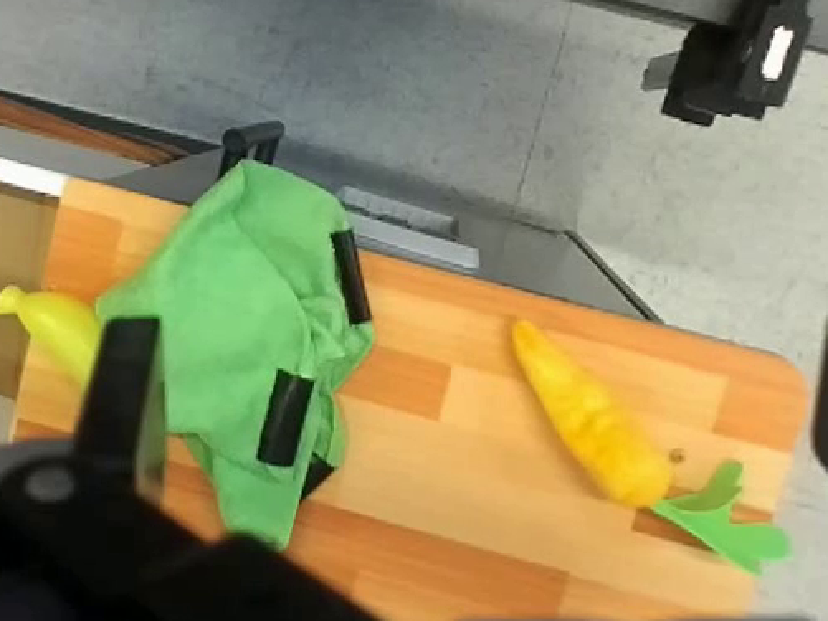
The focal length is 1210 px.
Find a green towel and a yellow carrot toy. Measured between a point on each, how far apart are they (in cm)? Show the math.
Green towel: at (237, 291), depth ≈ 61.0 cm
Yellow carrot toy: at (627, 464), depth ≈ 57.3 cm
Gap in the image plane ≈ 20.2 cm
Depth gap = 61.0 - 57.3 = 3.7 cm
Straight-line distance = sqrt(gap in the image plane^2 + depth gap^2) = sqrt(20.2^2 + 3.7^2) = 20.5 cm
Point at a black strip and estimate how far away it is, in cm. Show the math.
Location: (296, 390)
Opposite edges: (274, 464), (294, 376)
Span in pixels = sqrt((294 - 274)^2 + (464 - 376)^2) = 90 px
Physical span ≈ 4.5 cm
Depth = focal length * physical span / span in pixels = 1210 * 4.5 / 90 = 60.5 cm
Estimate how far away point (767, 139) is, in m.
1.12
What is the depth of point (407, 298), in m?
0.63
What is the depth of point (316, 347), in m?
0.59
